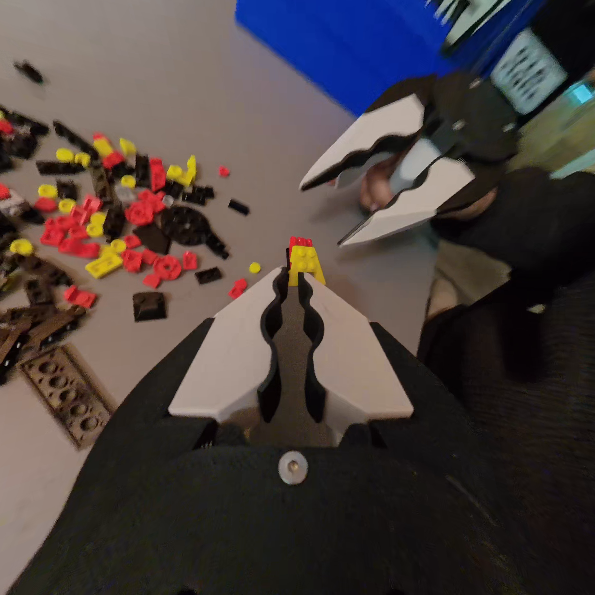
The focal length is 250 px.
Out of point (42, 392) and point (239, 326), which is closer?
point (239, 326)

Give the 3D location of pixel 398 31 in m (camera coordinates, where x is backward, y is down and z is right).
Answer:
(-0.272, -0.290, 0.110)

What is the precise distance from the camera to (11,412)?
108 millimetres

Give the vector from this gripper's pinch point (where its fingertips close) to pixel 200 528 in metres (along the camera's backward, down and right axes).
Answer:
(0.110, 0.054, -0.016)

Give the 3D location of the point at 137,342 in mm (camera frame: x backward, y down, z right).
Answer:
(-139, 25, -89)

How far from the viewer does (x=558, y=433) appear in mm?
155

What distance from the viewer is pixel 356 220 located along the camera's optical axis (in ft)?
0.90

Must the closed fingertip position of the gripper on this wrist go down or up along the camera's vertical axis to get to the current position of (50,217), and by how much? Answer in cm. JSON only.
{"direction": "up", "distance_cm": 3.1}

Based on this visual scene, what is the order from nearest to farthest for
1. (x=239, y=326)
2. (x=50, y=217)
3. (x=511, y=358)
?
(x=239, y=326)
(x=50, y=217)
(x=511, y=358)

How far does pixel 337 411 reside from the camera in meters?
0.07

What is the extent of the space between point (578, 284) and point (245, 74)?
15.21 inches

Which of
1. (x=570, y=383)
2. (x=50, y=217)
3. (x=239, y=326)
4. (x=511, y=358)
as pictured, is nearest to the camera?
(x=239, y=326)

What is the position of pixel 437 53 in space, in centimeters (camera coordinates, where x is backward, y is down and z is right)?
(-27.9, -27.2, 15.6)

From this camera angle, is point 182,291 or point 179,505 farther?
point 182,291

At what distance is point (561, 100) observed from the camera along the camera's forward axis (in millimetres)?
2953

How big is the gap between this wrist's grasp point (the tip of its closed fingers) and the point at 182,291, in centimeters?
7.5

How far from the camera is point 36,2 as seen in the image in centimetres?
18.7

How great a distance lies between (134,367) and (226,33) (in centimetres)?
37.5

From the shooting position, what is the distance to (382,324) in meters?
0.23

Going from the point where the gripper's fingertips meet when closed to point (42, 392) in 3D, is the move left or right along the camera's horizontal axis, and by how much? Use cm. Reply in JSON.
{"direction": "left", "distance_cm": 11.6}

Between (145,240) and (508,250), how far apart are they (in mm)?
360

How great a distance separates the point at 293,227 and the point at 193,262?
98 mm

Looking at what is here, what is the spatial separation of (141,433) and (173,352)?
0.086 feet

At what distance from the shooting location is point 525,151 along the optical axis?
10.270ft

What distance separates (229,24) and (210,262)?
324 mm

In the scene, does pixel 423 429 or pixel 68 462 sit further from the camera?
pixel 68 462

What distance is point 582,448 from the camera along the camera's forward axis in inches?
5.94
